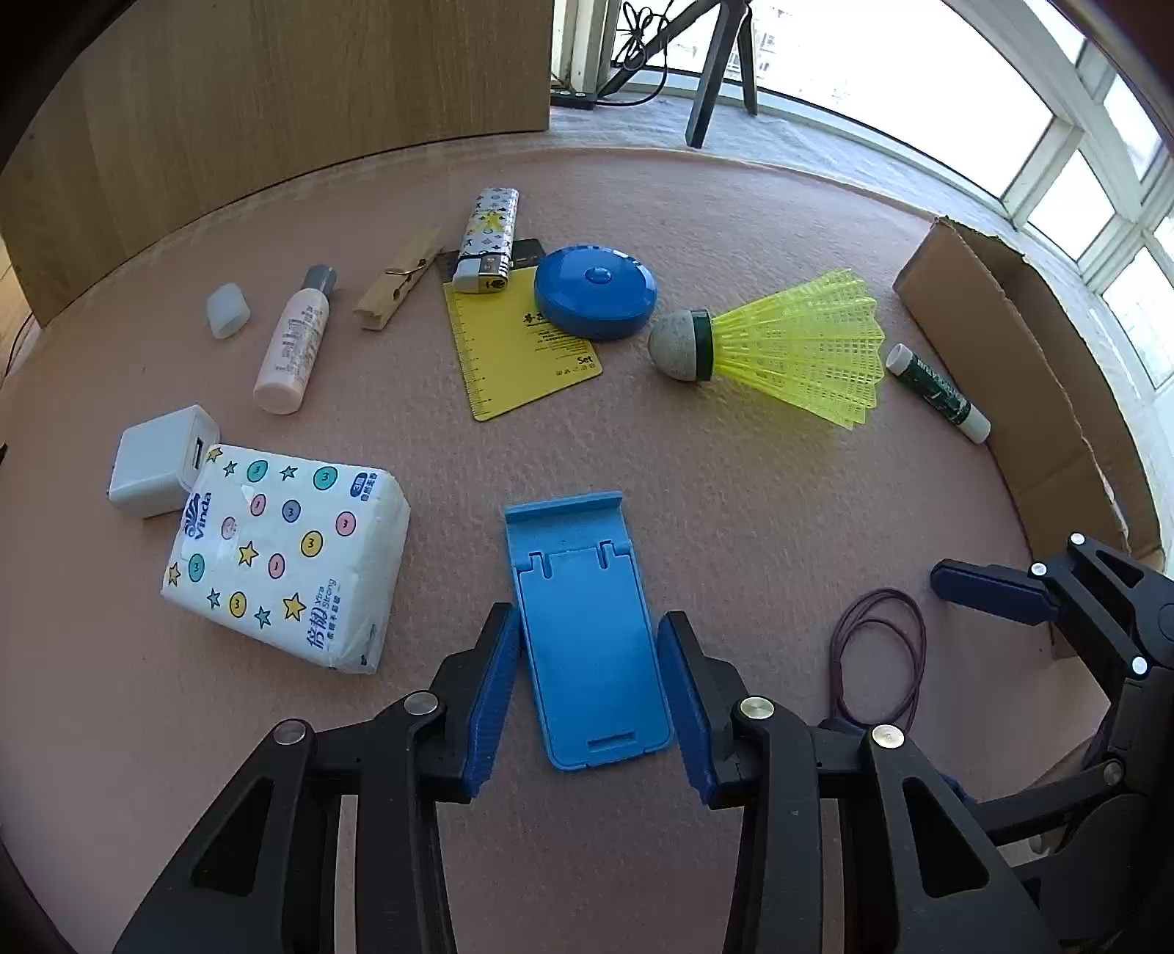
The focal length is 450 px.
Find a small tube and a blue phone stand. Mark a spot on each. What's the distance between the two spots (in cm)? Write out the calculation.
Small tube: pixel (293, 341), depth ≈ 13.7 cm
Blue phone stand: pixel (587, 631), depth ≈ 12.2 cm
Difference in the image plane ≈ 14.7 cm
Depth difference = 13.7 − 12.2 = 1.5 cm
Total distance = √(difference in the image plane² + depth difference²) = √(14.7² + 1.5²) = 14.8 cm
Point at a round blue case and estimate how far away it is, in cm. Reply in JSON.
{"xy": [594, 291], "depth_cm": 16.1}
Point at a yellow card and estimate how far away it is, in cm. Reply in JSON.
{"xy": [521, 345], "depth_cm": 16.3}
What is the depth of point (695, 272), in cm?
19.3
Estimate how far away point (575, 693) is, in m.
0.115
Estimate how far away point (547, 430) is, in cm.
15.1
